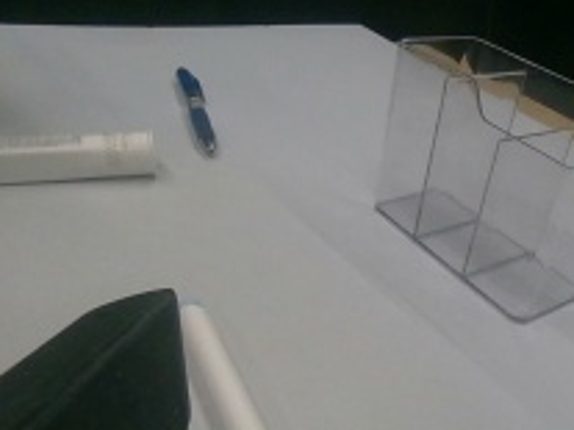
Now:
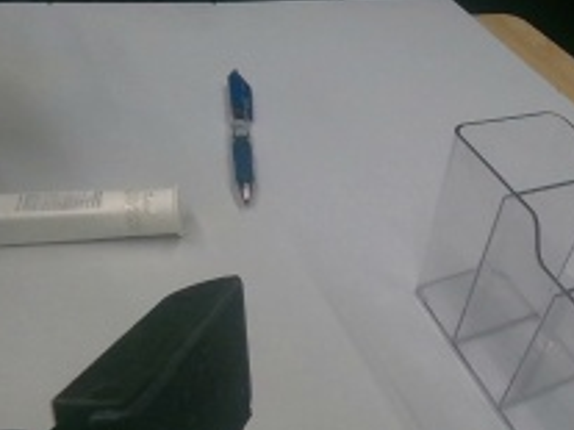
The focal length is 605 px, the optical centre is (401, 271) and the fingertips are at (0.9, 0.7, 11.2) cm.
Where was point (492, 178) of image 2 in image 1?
[435, 68]
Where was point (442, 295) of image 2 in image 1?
[398, 209]
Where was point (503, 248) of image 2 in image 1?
[449, 124]
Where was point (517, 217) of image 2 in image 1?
[459, 93]
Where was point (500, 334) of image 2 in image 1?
[453, 232]
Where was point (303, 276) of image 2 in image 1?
[272, 201]
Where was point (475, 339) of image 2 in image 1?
[433, 235]
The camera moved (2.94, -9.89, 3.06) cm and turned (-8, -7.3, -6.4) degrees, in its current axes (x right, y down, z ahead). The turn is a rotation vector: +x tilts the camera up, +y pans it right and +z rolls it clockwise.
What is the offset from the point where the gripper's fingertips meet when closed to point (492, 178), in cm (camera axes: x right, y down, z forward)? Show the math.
Same point in image 1: (435, 68)
Lens distortion: small
Without the rotation = (435, 68) rotated by (8, 7.3, 6.4) degrees = (547, -26)
Parallax in y = -26 − 178 = -204 px
Pixels from centre = -26 − 271 = -297 px
Depth = (focal length × move down − pixels from centre × move ahead) ÷ parallax = (605 × (-9.89) − (-297) × 3.06) ÷ (-204) = (-5983.45 − (-908.82)) ÷ (-204) = -5074.63 ÷ (-204) = 24.9 cm
Right of the camera = (x − centre x) × depth ÷ focal length = (492 − 401) × 24.9 ÷ 605 = 3.7 cm
Down from the camera = (y − centre y) × depth ÷ focal length = (178 − 271) × 24.9 ÷ 605 = -3.8 cm
From the fingertips = (right, down, depth) − fingertips = (3.7, -3.8, 24.9) − (0.9, 0.7, 11.2) = (2.8, -4.5, 13.7) cm
Between the fingers? no
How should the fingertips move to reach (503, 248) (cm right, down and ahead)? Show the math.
Same point in image 1: (449, 124)
Lens distortion: small
Without the rotation = (449, 124) rotated by (8, 7.3, 6.4) degrees = (554, 38)
Parallax in y = 38 − 248 = -210 px
Pixels from centre = 38 − 271 = -233 px
Depth = (focal length × move down − pixels from centre × move ahead) ÷ parallax = (605 × (-9.89) − (-233) × 3.06) ÷ (-210) = (-5983.45 − (-712.98)) ÷ (-210) = -5270.47 ÷ (-210) = 25.1 cm
Right of the camera = (x − centre x) × depth ÷ focal length = (503 − 401) × 25.1 ÷ 605 = 4.2 cm
Down from the camera = (y − centre y) × depth ÷ focal length = (248 − 271) × 25.1 ÷ 605 = -1.0 cm
From the fingertips = (right, down, depth) − fingertips = (4.2, -1.0, 25.1) − (0.9, 0.7, 11.2) = (3.3, -1.7, 13.9) cm
Between the fingers? no
